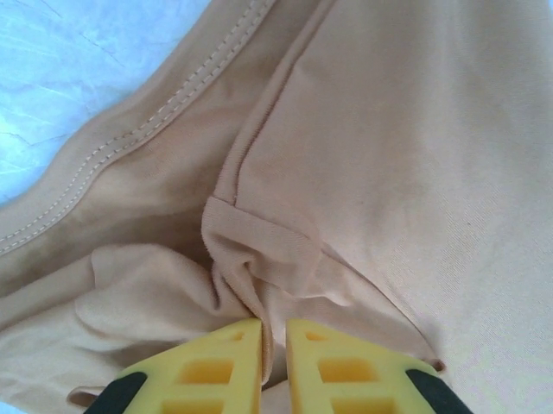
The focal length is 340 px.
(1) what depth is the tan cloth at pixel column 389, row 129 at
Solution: 9.9 centimeters.
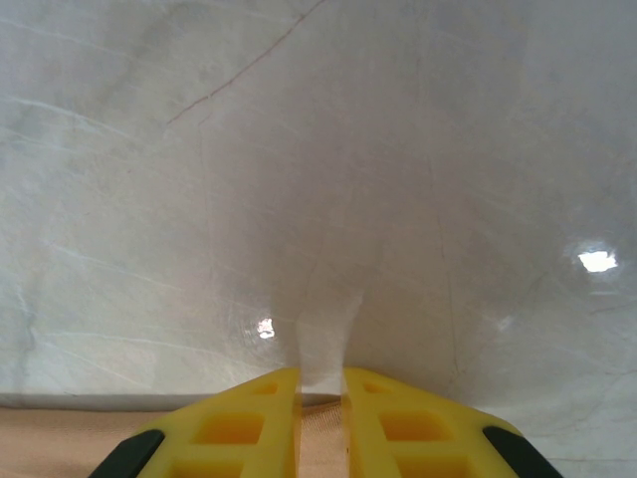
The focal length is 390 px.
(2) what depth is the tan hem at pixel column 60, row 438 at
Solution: 12.5 centimeters.
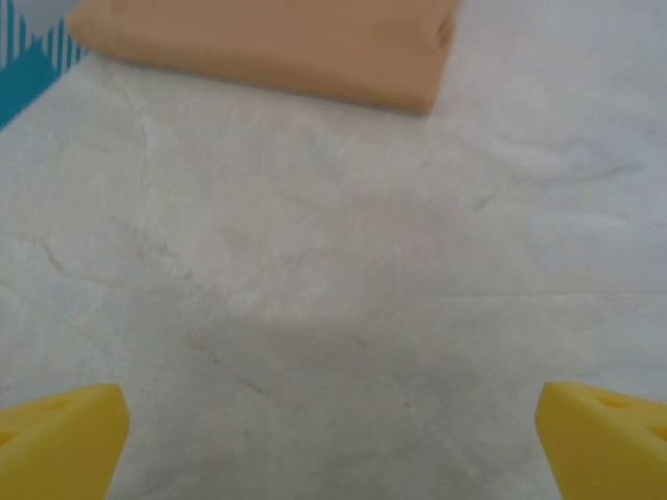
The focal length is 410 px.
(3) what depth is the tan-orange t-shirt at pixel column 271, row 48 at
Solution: 22.9 centimeters.
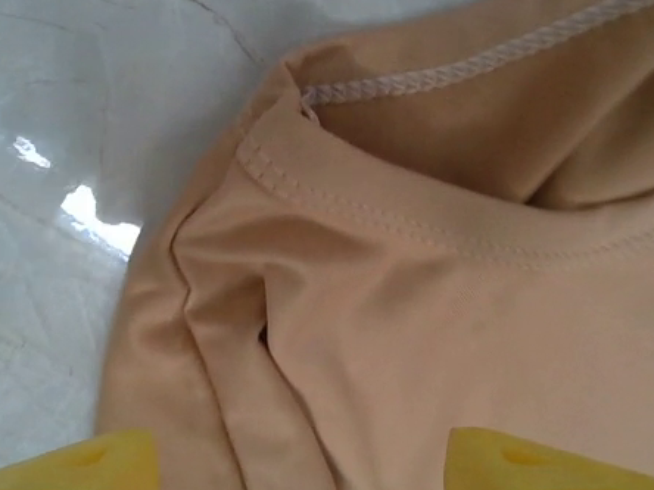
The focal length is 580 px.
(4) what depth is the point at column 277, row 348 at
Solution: 12.7 centimeters.
